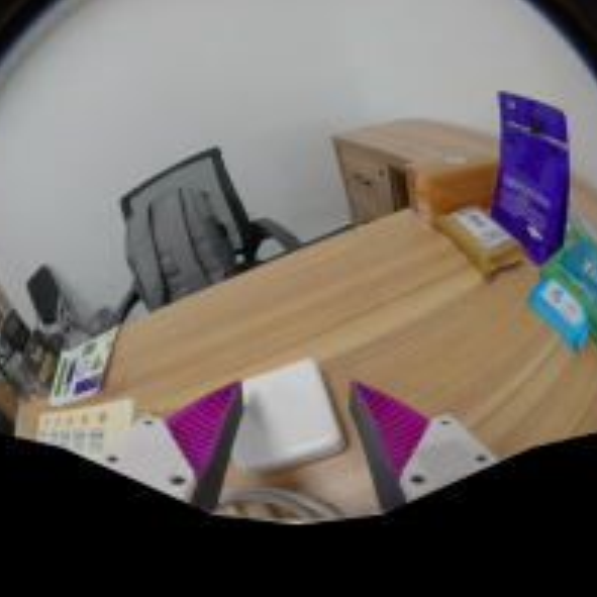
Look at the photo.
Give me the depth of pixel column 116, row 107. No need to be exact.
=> 0.79 m
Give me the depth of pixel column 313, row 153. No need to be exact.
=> 1.28 m
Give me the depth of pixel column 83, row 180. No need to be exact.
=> 0.94 m
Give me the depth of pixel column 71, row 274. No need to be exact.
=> 1.22 m
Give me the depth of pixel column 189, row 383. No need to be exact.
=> 0.25 m
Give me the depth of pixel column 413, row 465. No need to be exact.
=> 0.07 m
